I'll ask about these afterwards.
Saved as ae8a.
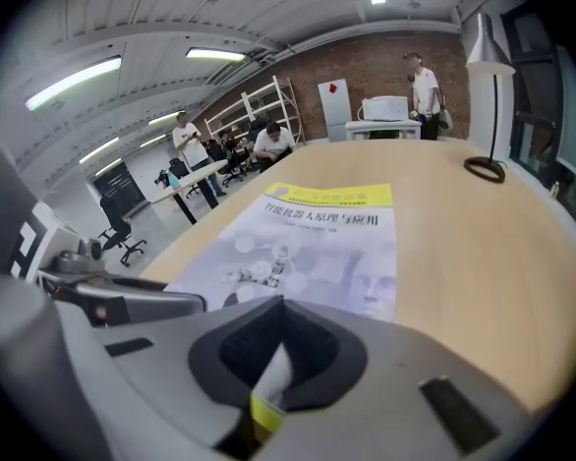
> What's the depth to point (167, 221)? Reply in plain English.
Point (167, 221) lies at roughly 295.1 cm from the camera.
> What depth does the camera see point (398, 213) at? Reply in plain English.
The z-distance from the camera to point (398, 213) is 22.0 cm.
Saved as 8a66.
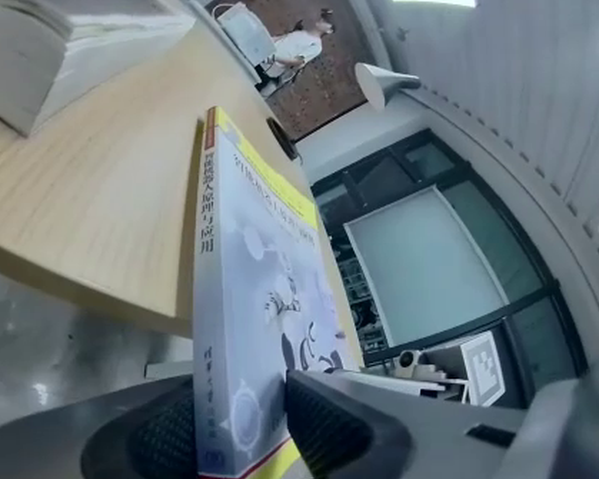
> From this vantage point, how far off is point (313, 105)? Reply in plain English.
Point (313, 105) sits 354.0 cm from the camera.
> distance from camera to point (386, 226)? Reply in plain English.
The estimated depth of point (386, 226) from the camera is 262.8 cm.
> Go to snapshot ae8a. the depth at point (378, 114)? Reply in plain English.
The scene depth at point (378, 114) is 118.4 cm.
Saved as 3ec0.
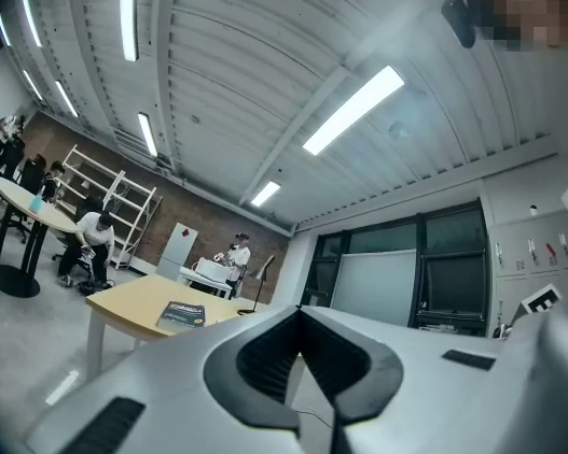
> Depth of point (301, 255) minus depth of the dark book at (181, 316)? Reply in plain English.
The difference in camera distance, point (301, 255) minus the dark book at (181, 316), is 359.8 cm.
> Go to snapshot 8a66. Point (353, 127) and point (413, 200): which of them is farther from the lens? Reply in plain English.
Looking at point (353, 127) and point (413, 200), the one further back is point (353, 127).
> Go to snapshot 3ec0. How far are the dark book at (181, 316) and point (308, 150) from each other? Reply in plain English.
A straight line from the dark book at (181, 316) to point (308, 150) would be 184.3 cm long.
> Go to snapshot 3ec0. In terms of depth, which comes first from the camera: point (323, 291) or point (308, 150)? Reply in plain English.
In the comparison between point (323, 291) and point (308, 150), the closer to the camera is point (308, 150).
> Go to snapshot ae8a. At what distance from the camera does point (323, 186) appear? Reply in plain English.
Point (323, 186) appears at a camera distance of 36.0 cm.
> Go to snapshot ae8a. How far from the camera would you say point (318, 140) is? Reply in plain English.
The camera is separated from point (318, 140) by 336.7 cm.
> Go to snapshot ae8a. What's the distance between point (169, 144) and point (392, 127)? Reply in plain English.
The estimated distance from point (392, 127) to point (169, 144) is 860.8 cm.
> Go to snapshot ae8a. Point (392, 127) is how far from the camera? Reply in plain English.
Measured from the camera, point (392, 127) is 111.2 cm away.
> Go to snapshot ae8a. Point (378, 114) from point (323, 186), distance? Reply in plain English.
The actual distance between point (378, 114) and point (323, 186) is close to 164.7 cm.
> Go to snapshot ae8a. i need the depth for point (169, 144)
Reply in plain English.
The z-distance from the camera to point (169, 144) is 530.5 cm.
